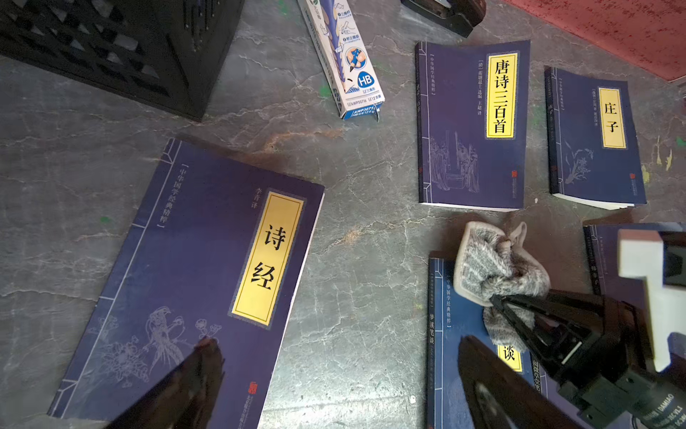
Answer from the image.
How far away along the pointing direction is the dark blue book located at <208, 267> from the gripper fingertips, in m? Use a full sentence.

The axial distance from the jaws to the dark blue book located at <208, 267> is 0.081 metres.

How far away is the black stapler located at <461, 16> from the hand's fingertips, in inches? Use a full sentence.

The distance separating the black stapler located at <461, 16> from the fingertips is 15.0 inches.

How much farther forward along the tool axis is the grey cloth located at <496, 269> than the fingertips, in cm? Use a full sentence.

The grey cloth located at <496, 269> lies ahead of the gripper tips, along the gripper axis, by 13.1 centimetres.

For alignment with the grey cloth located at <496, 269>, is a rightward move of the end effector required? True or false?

True

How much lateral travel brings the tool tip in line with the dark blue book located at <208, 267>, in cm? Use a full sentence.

Lining my fingers up with the dark blue book located at <208, 267> takes a sideways move of 9.8 centimetres left.

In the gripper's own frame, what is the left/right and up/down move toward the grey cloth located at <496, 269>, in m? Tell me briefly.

Move the gripper 0.159 metres right and 0.070 metres down.

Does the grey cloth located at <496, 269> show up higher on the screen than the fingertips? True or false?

True.

